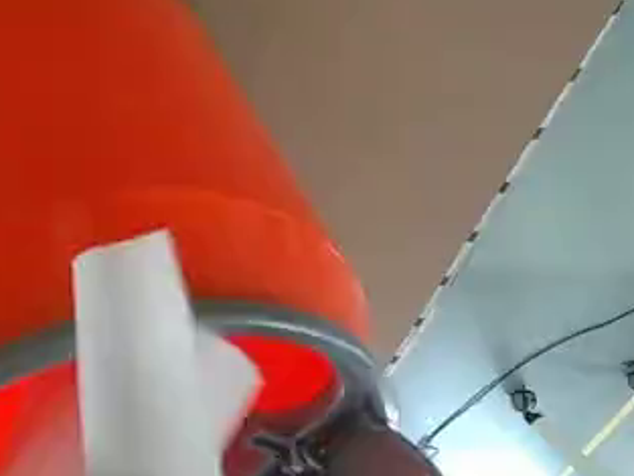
From the camera, how far is the white tissue at x=154, y=464?
=> I'd estimate 0.13 meters.
From the camera, how far is the point at x=179, y=400?
=> I'd estimate 0.14 meters.
From the camera, how far is the point at x=610, y=379?
=> I'd estimate 2.49 meters.
From the camera, how far is the point at x=558, y=258?
=> I'd estimate 1.96 meters.
From the camera, how far is the point at x=622, y=395?
=> I'd estimate 2.60 meters.
From the camera, how far is the point at x=240, y=215?
=> I'd estimate 0.20 meters.
Under 4 meters from the camera, the point at x=499, y=254?
=> yes
